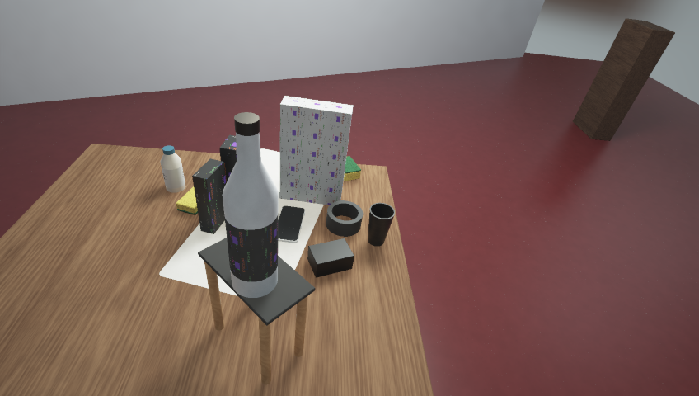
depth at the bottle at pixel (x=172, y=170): 110cm.
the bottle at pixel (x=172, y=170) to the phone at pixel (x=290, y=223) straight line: 37cm.
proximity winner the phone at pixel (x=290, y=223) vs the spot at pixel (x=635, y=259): The phone at pixel (x=290, y=223).
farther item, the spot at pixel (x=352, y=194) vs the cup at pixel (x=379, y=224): The spot at pixel (x=352, y=194).
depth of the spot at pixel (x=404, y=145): 289cm.
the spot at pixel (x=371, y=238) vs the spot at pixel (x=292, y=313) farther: The spot at pixel (x=371, y=238).
